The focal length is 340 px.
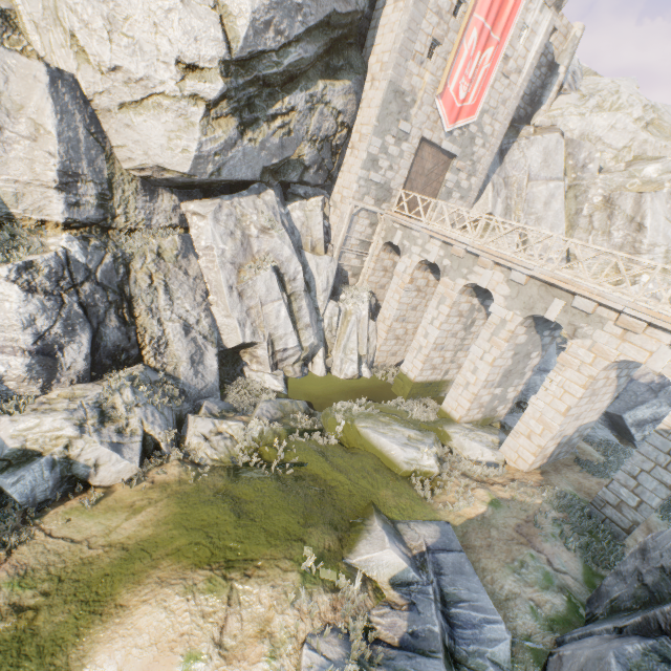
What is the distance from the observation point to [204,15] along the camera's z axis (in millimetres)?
10906

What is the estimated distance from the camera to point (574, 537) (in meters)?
9.75

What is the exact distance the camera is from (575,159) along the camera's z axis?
2436 centimetres

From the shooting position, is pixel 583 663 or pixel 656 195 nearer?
pixel 583 663

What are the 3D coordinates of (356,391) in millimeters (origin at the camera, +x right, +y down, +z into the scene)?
(1089, 2842, 17000)

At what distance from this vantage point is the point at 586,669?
207 inches

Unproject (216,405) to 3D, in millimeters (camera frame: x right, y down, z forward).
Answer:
(-4522, 2650, 12750)

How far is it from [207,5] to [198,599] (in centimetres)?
1648

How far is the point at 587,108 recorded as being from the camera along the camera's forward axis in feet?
77.8

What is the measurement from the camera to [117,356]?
36.7ft

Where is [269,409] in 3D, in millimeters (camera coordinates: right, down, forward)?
(-2502, 2823, 12812)

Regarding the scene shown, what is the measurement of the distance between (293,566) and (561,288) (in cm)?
1166

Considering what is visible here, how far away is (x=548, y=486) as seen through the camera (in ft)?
35.4

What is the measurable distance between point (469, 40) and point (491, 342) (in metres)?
14.6

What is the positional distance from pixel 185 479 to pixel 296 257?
1007 cm

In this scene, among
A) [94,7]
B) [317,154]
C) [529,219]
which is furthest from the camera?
[529,219]

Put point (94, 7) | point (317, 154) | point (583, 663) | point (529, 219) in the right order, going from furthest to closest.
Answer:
point (529, 219) > point (317, 154) > point (94, 7) > point (583, 663)

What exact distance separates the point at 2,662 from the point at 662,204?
114ft

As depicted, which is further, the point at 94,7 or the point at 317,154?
the point at 317,154

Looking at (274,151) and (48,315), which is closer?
(48,315)

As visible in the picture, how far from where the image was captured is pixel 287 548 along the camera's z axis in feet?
24.9

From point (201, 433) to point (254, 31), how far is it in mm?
13761

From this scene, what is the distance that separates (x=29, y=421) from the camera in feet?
27.4
